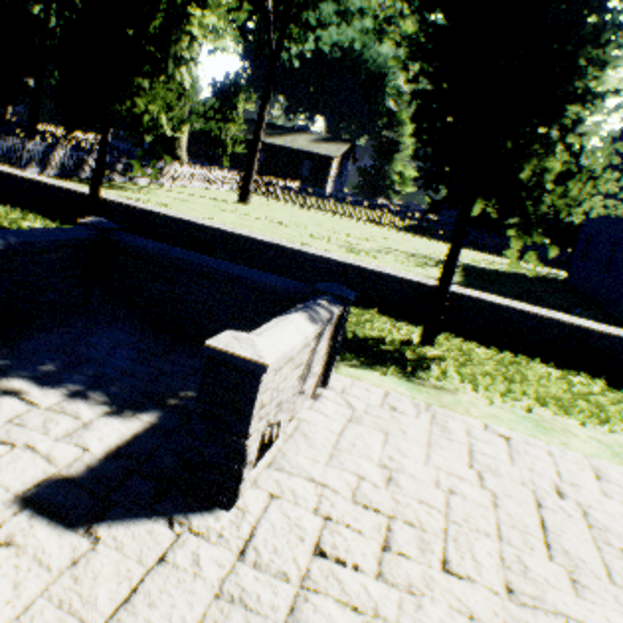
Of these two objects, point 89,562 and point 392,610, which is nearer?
point 89,562

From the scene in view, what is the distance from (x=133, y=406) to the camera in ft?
17.6

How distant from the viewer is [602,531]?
5.65 meters

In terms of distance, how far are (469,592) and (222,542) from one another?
1558 mm

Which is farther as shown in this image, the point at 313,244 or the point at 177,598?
the point at 313,244

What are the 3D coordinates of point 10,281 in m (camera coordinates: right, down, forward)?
(-3.11, -0.30, 6.12)

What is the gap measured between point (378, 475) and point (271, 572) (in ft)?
6.06

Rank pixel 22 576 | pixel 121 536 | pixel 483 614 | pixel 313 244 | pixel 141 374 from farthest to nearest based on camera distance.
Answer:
pixel 313 244 → pixel 141 374 → pixel 483 614 → pixel 121 536 → pixel 22 576

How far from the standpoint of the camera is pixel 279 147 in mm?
63365

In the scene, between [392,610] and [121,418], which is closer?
[392,610]

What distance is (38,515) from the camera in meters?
3.58

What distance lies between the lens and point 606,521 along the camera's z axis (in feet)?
19.2

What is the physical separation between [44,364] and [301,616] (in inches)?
136

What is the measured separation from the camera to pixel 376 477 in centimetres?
539

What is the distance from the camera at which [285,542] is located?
13.4 ft

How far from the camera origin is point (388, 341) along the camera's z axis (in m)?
10.1

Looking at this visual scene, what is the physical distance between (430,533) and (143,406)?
2.48 metres

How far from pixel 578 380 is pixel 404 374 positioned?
363cm

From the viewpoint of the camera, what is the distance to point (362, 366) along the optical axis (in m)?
8.49

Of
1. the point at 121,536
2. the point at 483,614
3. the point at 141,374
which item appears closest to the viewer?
the point at 121,536

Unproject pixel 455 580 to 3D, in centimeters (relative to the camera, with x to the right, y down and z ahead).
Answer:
(86, 168, 428)

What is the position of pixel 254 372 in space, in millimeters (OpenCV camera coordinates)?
(-390, 383, 4036)

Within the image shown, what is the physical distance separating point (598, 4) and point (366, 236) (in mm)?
22827
